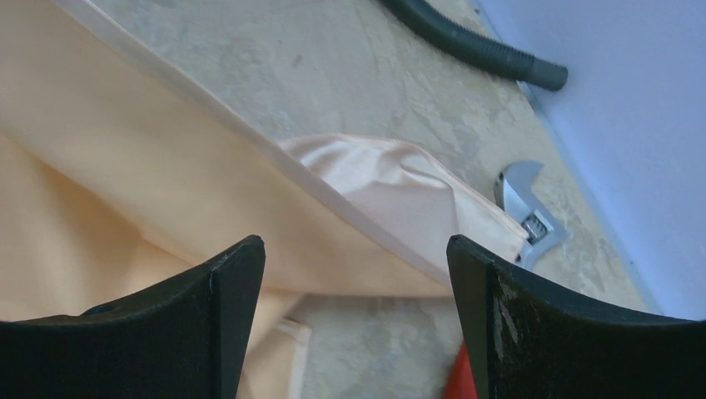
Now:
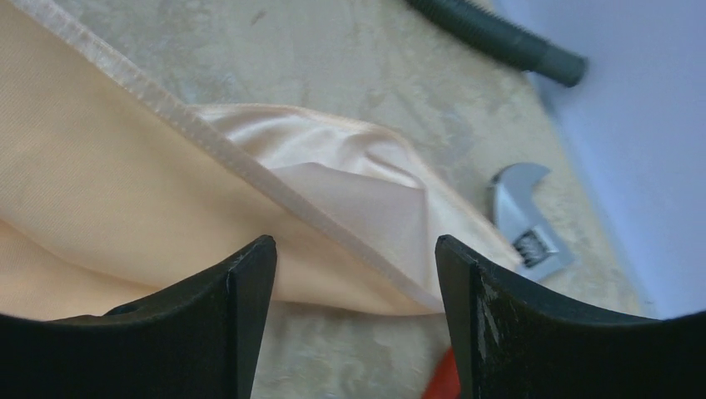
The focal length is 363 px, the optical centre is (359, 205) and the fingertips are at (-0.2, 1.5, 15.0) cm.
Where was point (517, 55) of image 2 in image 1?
[509, 69]
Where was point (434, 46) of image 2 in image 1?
[440, 68]
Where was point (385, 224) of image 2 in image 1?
[421, 223]
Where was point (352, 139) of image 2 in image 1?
[386, 154]
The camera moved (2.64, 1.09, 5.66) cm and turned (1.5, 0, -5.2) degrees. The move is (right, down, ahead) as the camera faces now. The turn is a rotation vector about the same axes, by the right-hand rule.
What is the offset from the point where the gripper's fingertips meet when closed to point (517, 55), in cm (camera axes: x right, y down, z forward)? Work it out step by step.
In image 1: (509, 69)
Lens distortion: small
With the camera's turn undone = (509, 69) rotated by (-1.5, 0, 5.2) degrees = (519, 94)
Parallax in y = 94 - 55 = 39 px
Pixels from centre = 94 - 205 = -111 px
Depth = (focal length · move down - pixels from centre · move ahead) / parallax = (363 · 1.09 - (-111) · 5.66) / 39 = (395.67 - (-628.26)) / 39 = 1023.93 / 39 = 26.3 cm
Right of the camera ≈ 11.5 cm
Down from the camera ≈ -11.0 cm
From the fingertips = (right, down, depth) - fingertips = (11.5, -11.0, 26.3) - (-0.2, 1.5, 15.0) = (11.7, -12.5, 11.3) cm
Between the fingers? no
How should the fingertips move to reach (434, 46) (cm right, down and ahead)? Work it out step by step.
In image 1: (440, 68)
Lens distortion: small
With the camera's turn undone = (440, 68) rotated by (-1.5, 0, 5.2) degrees = (451, 87)
Parallax in y = 87 - 46 = 41 px
Pixels from centre = 87 - 205 = -118 px
Depth = (focal length · move down - pixels from centre · move ahead) / parallax = (363 · 1.09 - (-118) · 5.66) / 41 = (395.67 - (-667.88)) / 41 = 1063.55 / 41 = 25.9 cm
Right of the camera = (x - centre x) · depth / focal length = (434 - 359) · 25.9 / 363 = 5.4 cm
Down from the camera = (y - centre y) · depth / focal length = (46 - 205) · 25.9 / 363 = -11.3 cm
From the fingertips = (right, down, depth) - fingertips = (5.4, -11.3, 25.9) - (-0.2, 1.5, 15.0) = (5.6, -12.8, 10.9) cm
Between the fingers? no
